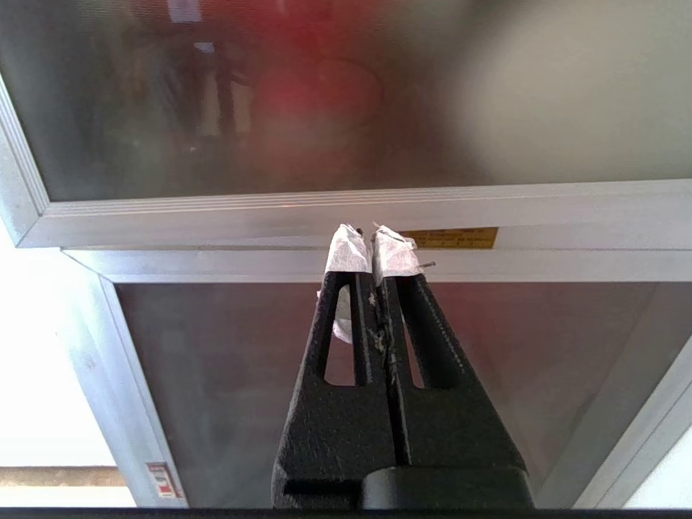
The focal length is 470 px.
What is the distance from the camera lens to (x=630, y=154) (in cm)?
35.1

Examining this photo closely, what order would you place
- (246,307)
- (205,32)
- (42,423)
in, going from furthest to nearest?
1. (42,423)
2. (246,307)
3. (205,32)

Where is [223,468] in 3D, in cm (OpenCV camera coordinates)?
(-15.3, 25.8, 56.5)

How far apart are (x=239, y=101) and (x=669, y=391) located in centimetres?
53.7

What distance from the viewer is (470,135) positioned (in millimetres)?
336

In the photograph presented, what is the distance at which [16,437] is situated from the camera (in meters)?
0.852

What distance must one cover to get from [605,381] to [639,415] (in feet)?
0.318

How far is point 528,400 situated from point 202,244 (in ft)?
1.261

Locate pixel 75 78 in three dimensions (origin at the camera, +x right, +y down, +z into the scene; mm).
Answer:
(-177, -118, 294)

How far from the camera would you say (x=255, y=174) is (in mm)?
345

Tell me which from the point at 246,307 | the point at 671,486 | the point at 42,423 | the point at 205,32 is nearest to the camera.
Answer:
the point at 205,32

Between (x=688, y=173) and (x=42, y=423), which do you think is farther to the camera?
(x=42, y=423)

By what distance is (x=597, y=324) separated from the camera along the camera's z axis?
1.440 feet

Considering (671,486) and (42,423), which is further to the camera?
(42,423)

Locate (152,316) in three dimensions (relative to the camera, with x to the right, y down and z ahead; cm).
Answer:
(-16.8, 4.9, 39.3)

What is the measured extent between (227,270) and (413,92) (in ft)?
0.631

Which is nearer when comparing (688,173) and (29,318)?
(688,173)

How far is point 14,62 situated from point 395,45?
24.2 cm

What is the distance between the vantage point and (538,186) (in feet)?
1.182

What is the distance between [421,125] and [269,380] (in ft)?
0.934

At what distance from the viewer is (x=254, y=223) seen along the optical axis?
0.350m

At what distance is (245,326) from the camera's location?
0.404 m

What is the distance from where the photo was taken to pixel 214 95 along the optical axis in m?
0.308
